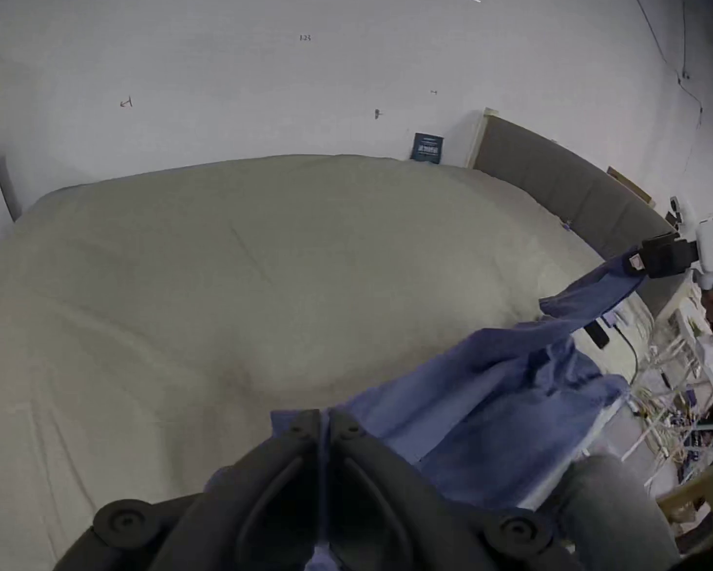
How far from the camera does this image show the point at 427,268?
0.520m

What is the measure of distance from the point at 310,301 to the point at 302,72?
0.910 m

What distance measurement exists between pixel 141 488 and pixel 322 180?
2.622ft

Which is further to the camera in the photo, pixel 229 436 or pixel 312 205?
pixel 312 205

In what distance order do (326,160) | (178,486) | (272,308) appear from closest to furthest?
(178,486) → (272,308) → (326,160)

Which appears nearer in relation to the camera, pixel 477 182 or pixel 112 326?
pixel 112 326

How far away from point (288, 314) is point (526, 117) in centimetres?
182.8

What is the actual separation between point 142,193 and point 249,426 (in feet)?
2.353

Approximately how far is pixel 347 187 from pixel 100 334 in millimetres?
681

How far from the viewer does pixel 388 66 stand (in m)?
0.900

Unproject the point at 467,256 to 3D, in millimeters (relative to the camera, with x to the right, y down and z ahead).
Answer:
(249, -66, 591)

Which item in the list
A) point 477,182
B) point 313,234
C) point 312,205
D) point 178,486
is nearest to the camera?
point 178,486

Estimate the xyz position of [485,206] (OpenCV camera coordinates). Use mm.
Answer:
(439, -269, 857)

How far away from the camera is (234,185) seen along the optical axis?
66.8cm

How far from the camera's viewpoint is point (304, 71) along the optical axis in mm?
805

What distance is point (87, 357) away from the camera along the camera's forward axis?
23.5 centimetres

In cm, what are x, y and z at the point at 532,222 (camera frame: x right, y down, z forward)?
(62.7, -22.7, 84.7)

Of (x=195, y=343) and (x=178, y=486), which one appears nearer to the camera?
(x=178, y=486)

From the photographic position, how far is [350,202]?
2.214 feet

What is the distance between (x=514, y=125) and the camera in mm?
1030

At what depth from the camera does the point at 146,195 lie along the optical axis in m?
0.578

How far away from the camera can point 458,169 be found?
46.77 inches

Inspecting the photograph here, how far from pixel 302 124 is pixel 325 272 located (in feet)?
2.591
